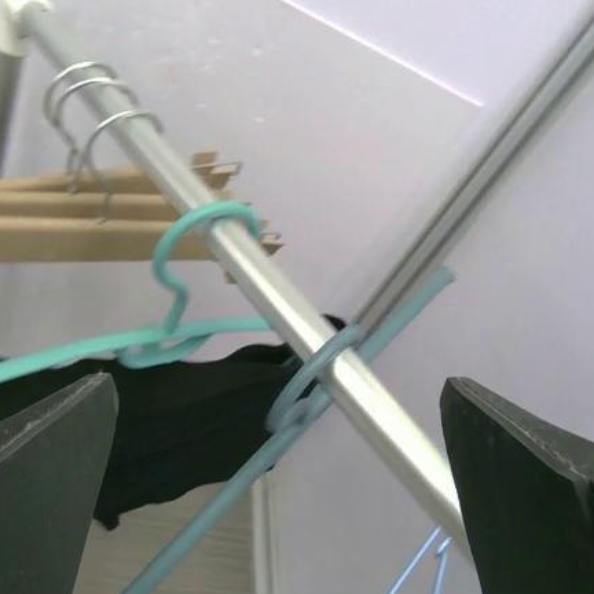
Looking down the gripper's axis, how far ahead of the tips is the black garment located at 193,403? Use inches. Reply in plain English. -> Roughly 4.9 in ahead of the tips.
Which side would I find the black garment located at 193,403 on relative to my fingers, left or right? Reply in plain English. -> Left, judging by the image.
